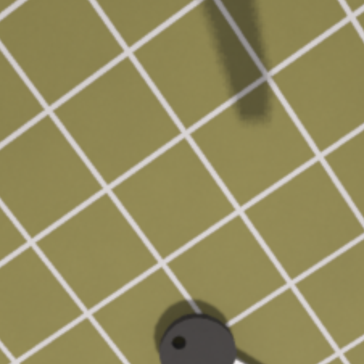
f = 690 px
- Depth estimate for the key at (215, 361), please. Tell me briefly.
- Maybe 188 mm.
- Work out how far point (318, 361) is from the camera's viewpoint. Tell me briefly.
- Depth: 193 mm.
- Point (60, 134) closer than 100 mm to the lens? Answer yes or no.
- no
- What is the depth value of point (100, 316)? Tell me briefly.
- The depth is 188 mm.
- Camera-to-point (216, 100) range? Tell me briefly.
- Close to 178 mm.
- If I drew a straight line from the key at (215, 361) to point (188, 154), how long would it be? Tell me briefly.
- Roughly 58 mm.
